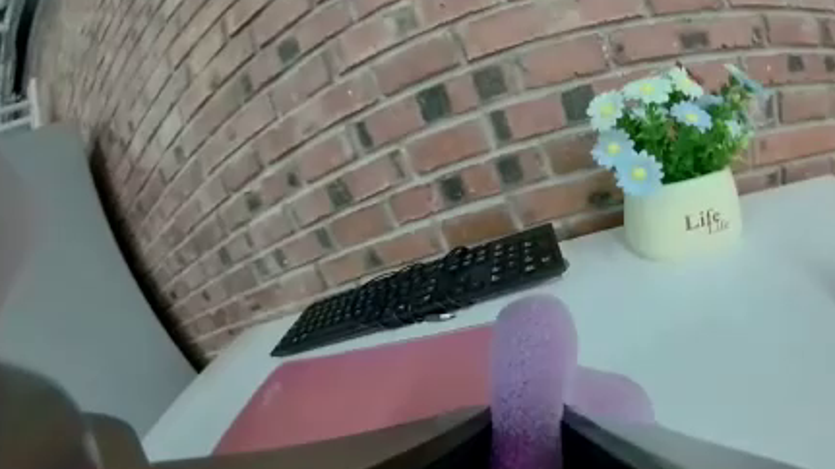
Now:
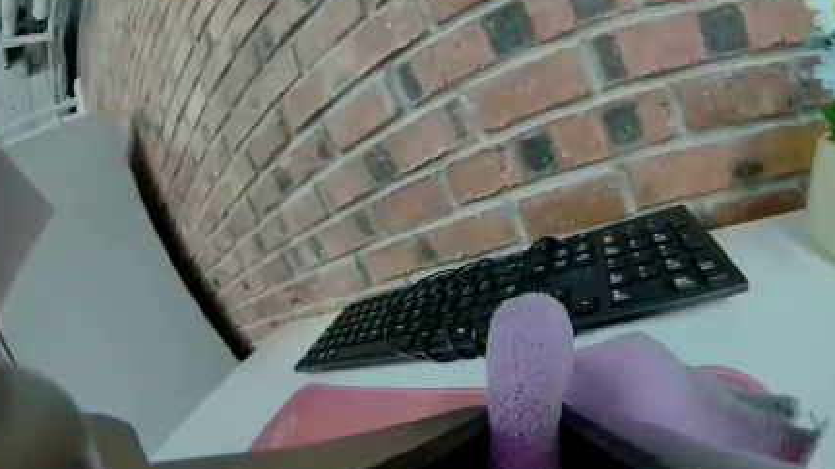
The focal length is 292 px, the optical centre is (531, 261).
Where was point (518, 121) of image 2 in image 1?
[440, 167]
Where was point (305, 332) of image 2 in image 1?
[268, 331]
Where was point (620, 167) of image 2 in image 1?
[509, 198]
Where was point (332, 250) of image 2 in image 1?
[294, 261]
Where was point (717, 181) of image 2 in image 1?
[577, 205]
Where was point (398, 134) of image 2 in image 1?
[354, 172]
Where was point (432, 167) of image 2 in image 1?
[379, 197]
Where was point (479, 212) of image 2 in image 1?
[413, 230]
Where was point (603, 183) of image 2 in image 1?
[498, 209]
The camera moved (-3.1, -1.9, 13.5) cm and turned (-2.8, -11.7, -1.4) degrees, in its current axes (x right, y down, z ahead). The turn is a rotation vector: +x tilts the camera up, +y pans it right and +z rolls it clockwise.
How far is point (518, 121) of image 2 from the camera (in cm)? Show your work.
Same point in image 1: (440, 167)
Lens distortion: too large to triangulate
Estimated depth ≈ 26.2 cm
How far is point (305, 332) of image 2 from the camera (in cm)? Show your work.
Same point in image 1: (268, 331)
Lens distortion: too large to triangulate
Estimated depth ≈ 42.6 cm
